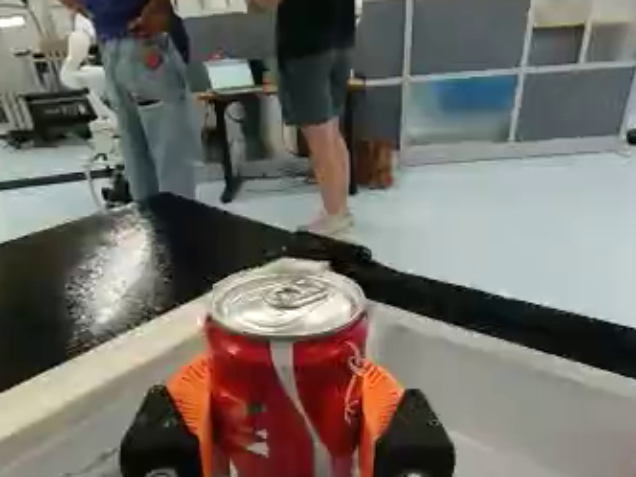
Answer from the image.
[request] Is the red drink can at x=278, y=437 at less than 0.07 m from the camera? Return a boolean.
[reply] false
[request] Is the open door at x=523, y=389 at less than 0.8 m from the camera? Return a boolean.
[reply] true
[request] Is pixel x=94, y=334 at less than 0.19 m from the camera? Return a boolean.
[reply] false
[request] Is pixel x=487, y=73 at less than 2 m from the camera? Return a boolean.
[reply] false
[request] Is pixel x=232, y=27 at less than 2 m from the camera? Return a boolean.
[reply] false
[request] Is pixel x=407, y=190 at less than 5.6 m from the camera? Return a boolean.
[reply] true
